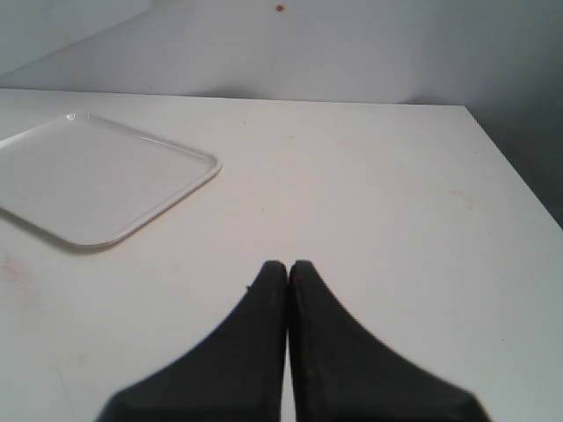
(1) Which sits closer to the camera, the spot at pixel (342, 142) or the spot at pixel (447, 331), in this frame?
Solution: spot at pixel (447, 331)
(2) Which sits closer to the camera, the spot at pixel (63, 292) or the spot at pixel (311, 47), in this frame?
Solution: spot at pixel (63, 292)
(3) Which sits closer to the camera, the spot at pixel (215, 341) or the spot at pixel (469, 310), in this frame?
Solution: spot at pixel (215, 341)
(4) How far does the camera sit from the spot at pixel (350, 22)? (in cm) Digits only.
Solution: 65
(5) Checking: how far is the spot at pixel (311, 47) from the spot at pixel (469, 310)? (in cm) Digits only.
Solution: 47
